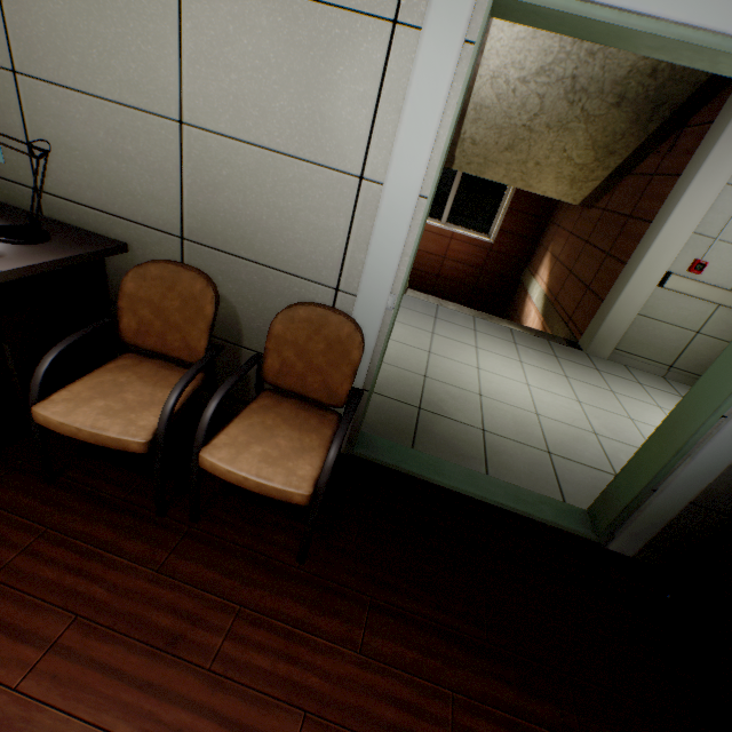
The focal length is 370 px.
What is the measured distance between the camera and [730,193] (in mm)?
3729

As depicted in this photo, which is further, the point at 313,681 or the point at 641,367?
the point at 641,367

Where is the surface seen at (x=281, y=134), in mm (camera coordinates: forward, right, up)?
(1491, -343, 944)

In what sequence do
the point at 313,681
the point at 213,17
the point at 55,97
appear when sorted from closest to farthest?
the point at 313,681, the point at 213,17, the point at 55,97

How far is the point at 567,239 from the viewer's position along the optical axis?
6832mm

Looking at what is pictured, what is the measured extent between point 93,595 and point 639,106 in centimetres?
635

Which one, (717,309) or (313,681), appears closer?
(313,681)

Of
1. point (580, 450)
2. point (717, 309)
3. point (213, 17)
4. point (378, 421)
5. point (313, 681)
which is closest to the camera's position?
point (313, 681)

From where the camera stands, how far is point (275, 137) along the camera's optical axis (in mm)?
1503

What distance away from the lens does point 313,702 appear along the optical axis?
1207mm

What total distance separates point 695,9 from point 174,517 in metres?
2.55

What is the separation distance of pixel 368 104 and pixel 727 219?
453cm

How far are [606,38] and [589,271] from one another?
16.1 feet

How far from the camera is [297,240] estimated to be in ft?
5.51

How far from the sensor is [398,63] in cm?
130

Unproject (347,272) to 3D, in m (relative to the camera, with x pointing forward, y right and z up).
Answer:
(1.70, -0.09, 0.43)

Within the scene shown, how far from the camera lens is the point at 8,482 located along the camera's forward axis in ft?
5.15

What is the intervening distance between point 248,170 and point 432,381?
2158 millimetres

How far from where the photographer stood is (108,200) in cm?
180

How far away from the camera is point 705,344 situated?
174 inches

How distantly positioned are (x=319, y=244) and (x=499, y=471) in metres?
1.80

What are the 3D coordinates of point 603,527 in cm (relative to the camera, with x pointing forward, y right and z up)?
(205, 133, -91)

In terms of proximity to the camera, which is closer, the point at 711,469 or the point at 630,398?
the point at 711,469
